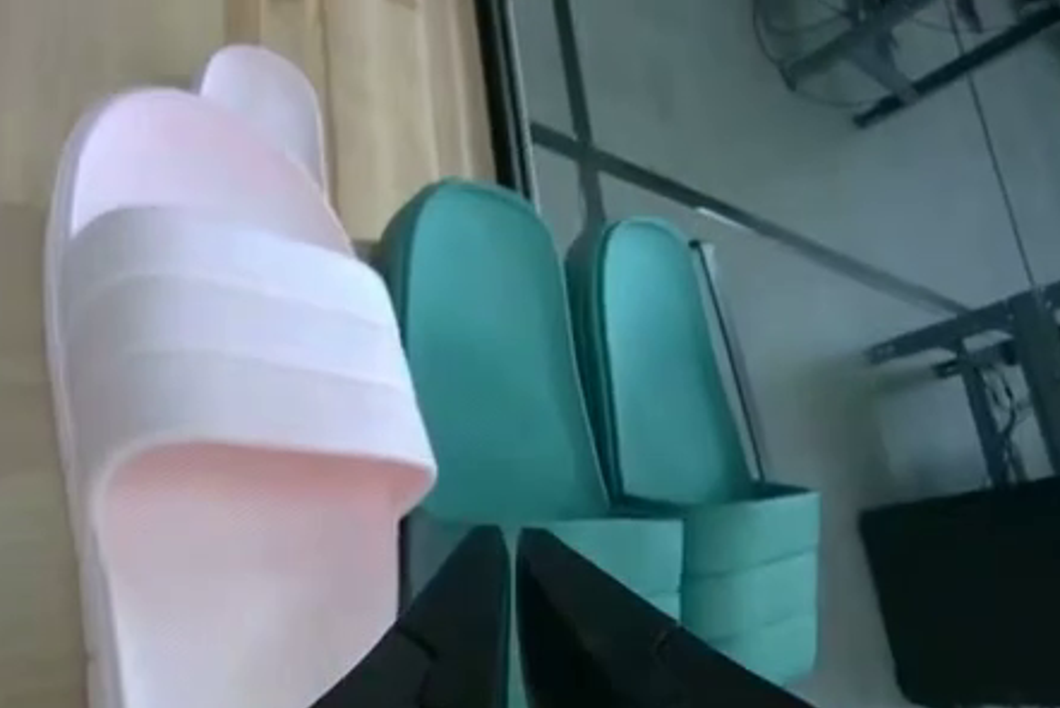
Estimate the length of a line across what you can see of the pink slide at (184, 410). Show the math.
True size ≈ 9.4 cm
Edges: (59, 425), (412, 383)
Size in pixels = √((412 - 59)² + (425 - 383)²) = 355 px
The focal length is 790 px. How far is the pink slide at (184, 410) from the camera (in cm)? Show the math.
Depth = focal length × true size / size in pixels = 790 × 9.4 / 355 = 20.9 cm
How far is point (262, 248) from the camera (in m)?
0.22
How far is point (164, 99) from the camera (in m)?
0.24
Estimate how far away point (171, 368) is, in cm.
18.9
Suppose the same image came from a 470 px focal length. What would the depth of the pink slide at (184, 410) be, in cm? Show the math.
Depth = focal length × true size / size in pixels = 470 × 9.4 / 355 = 12.4 cm
